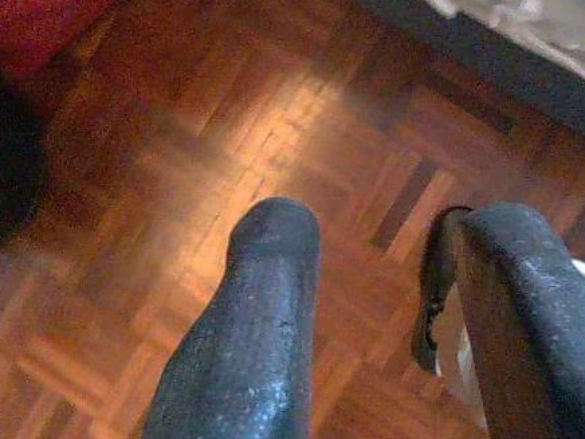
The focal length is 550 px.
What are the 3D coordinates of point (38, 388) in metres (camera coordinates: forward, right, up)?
(0.733, -0.325, -0.217)

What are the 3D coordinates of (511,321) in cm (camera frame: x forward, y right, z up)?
(7.0, 2.9, -1.4)

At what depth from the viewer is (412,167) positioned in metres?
0.645

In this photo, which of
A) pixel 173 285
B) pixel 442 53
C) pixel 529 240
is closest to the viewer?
pixel 529 240

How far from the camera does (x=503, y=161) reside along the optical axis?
2.059 ft

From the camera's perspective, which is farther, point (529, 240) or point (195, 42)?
point (195, 42)

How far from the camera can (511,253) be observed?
0.251 feet

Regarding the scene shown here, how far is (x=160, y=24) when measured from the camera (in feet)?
2.256

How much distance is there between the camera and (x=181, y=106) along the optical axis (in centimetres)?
68.9

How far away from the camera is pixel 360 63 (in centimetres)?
65.0

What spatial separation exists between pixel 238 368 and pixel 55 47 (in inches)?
28.57

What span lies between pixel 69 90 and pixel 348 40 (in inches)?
14.32

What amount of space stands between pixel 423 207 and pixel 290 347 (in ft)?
1.982

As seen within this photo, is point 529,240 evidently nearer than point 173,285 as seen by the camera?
Yes

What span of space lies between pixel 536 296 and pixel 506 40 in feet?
1.491

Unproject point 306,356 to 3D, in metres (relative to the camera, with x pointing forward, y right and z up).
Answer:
(0.067, 0.002, -0.017)

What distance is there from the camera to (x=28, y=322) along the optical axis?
733mm

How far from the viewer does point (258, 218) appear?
3.64 inches

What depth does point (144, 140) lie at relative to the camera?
699 mm

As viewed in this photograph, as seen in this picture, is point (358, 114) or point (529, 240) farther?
point (358, 114)

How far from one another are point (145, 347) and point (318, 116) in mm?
365

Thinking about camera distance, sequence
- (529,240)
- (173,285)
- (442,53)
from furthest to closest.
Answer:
(173,285) → (442,53) → (529,240)

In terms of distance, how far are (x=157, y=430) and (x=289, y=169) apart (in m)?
0.614
